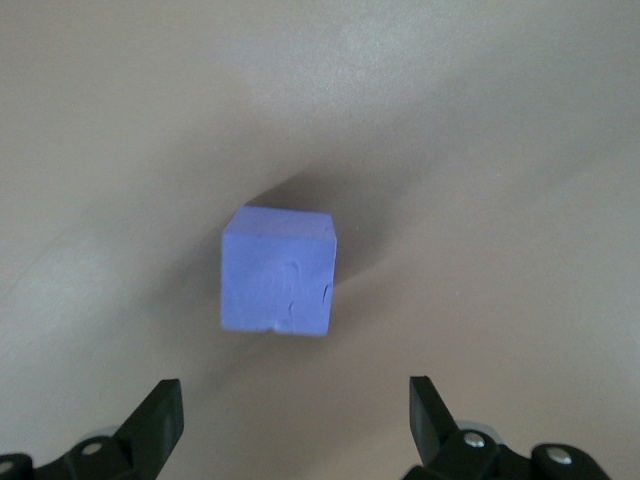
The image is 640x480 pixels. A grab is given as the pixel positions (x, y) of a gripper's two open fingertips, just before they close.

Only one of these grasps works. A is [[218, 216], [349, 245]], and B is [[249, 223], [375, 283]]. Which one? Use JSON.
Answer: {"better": "A", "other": "finger_hits_object"}

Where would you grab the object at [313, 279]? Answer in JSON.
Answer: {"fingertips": [[215, 259], [347, 269]]}

